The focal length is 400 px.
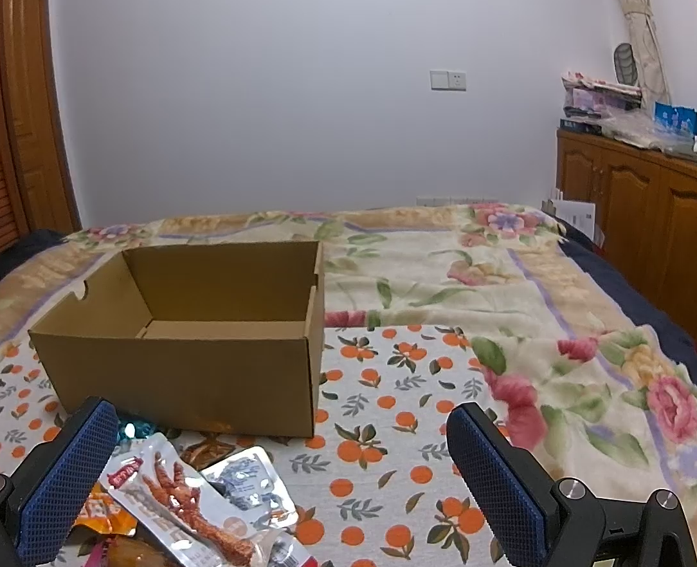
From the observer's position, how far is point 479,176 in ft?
6.089

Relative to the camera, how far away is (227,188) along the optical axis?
6.049 ft

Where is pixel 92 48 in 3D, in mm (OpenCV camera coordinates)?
(-1248, -1232, 1445)

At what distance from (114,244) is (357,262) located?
0.671m

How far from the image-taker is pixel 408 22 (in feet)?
5.028

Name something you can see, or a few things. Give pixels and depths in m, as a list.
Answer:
- floral bedcover (581, 311): 0.637 m

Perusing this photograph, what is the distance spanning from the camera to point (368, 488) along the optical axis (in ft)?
1.063

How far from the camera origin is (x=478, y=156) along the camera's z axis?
1810 mm

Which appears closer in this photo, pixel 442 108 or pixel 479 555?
pixel 479 555

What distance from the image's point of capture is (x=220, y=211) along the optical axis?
189.1 centimetres

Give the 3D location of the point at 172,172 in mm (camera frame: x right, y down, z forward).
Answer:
(-865, -567, 1787)

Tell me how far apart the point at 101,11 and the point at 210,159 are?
1046 mm

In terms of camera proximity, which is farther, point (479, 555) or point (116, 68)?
point (116, 68)

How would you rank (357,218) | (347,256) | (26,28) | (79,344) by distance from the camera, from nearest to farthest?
(79,344), (347,256), (357,218), (26,28)

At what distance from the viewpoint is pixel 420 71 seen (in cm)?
163.6

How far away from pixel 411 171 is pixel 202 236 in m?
1.162

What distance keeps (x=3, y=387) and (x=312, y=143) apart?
1.630 metres

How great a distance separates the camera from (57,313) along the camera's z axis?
0.373m
